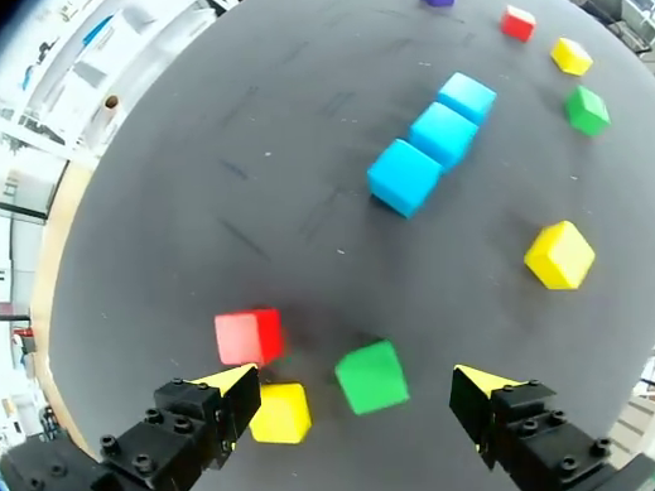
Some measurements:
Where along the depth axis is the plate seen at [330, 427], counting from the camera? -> not in frame
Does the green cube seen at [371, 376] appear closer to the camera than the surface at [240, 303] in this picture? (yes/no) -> yes
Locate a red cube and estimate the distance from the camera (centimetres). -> [249, 337], 14.0 centimetres
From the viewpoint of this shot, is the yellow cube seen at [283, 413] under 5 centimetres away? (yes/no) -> no
